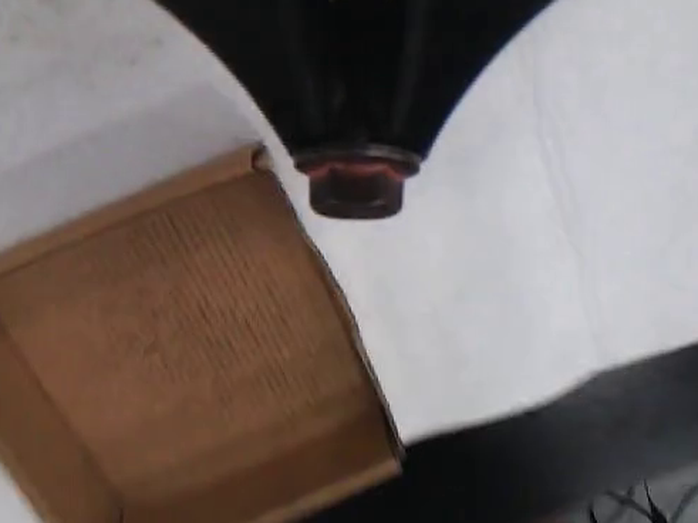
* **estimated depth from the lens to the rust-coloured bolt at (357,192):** 10.6 centimetres.
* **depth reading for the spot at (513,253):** 36.7 centimetres.
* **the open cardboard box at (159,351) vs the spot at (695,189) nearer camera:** The spot at (695,189).
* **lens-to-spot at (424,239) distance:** 36.6 centimetres.
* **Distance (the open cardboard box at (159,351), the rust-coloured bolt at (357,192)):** 32.0 centimetres.
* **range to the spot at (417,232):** 36.5 centimetres.
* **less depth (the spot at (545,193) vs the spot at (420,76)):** The spot at (420,76).
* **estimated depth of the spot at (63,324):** 39.4 centimetres.
